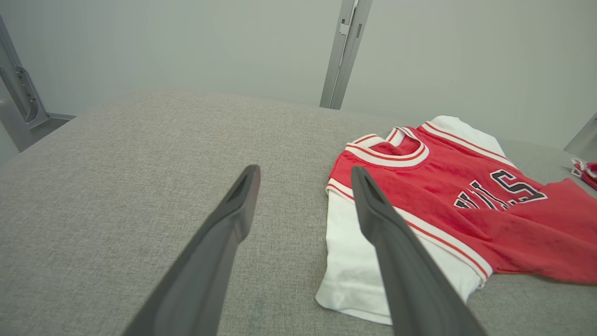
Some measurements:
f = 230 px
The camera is 0.174 metres above the table.
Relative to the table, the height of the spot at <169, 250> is 0.000 metres.
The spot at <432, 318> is 0.119 metres above the table.
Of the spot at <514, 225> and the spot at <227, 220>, the spot at <514, 225> is lower.
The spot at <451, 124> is 0.016 metres above the table.
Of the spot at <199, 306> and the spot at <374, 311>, the spot at <374, 311> is lower.
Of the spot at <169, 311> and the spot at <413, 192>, the spot at <413, 192> is lower.
